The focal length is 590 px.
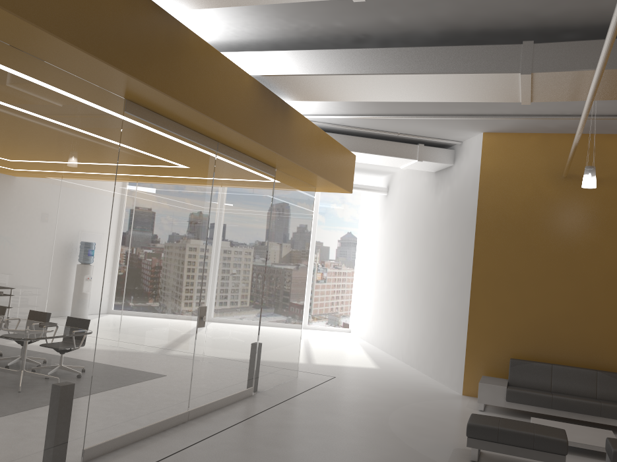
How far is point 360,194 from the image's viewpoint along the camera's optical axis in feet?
59.1

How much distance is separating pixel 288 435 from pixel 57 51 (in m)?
4.59

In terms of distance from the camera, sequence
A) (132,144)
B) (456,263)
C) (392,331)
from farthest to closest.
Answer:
(392,331), (456,263), (132,144)

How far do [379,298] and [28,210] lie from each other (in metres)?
11.6

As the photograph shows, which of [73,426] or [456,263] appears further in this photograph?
[456,263]

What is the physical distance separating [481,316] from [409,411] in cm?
240

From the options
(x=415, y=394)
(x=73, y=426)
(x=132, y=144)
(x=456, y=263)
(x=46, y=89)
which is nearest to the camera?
(x=46, y=89)

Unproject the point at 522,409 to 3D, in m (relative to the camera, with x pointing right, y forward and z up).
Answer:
(3.13, 8.53, -2.61)

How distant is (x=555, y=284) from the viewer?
9.47 m

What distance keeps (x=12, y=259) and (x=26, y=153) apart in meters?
0.79

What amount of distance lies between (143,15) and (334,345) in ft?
36.0

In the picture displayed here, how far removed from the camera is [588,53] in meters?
5.53

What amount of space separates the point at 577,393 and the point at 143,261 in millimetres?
6742

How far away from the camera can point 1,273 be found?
4.25m

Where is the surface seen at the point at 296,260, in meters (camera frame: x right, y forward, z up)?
(-0.19, 9.58, -0.49)

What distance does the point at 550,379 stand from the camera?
896cm

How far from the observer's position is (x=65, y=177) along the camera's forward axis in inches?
187

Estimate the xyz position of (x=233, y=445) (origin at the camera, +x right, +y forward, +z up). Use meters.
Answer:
(-0.78, 6.08, -2.22)

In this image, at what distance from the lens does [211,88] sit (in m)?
5.80

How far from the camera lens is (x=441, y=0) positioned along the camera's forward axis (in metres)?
5.42

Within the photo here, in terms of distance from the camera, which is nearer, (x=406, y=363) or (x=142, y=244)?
(x=142, y=244)

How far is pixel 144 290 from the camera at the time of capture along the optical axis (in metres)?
5.86

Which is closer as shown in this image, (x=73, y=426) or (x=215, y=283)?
(x=73, y=426)
